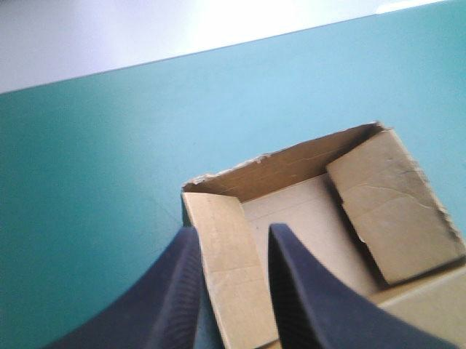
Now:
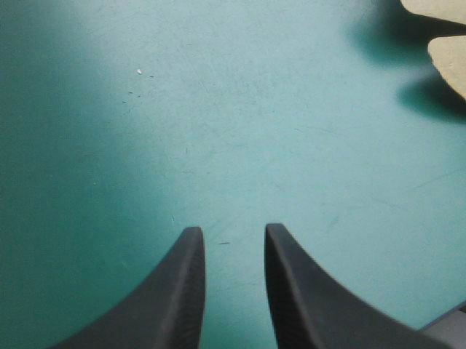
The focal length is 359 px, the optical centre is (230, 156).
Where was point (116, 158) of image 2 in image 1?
out of view
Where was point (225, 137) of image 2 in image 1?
out of view
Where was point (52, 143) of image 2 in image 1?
out of view
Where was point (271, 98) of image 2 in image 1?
out of view
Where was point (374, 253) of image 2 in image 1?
out of view
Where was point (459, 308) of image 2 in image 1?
out of view
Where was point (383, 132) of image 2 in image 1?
out of view
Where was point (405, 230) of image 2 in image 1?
out of view
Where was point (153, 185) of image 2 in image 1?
out of view
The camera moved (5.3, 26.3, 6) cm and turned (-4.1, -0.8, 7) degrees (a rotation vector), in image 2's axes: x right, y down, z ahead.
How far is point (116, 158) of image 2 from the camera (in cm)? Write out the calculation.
In image 1: out of view, so can't triangulate
Estimated depth ≈ 35.0 cm
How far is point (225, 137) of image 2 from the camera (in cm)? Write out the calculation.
In image 1: out of view, so can't triangulate
Estimated depth ≈ 35.9 cm
